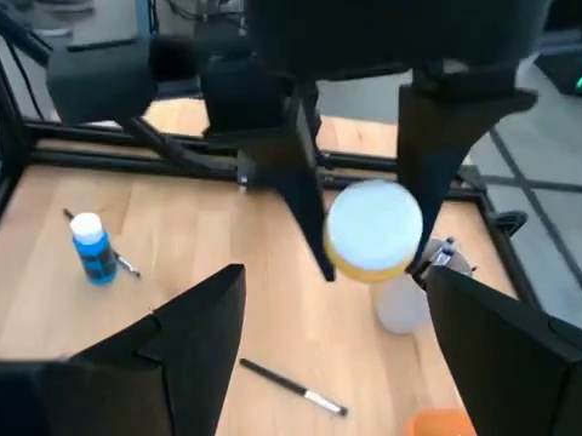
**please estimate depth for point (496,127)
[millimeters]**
2455 mm

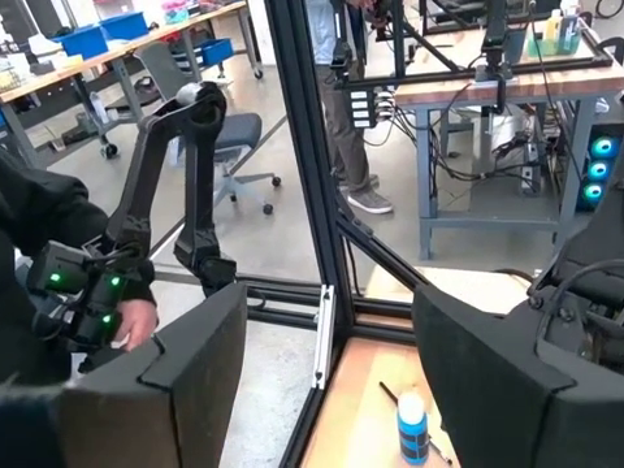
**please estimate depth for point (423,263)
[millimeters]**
2024 mm

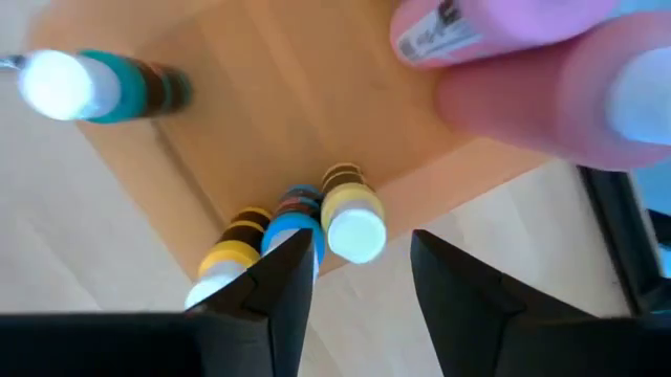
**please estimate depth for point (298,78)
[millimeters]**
232 mm

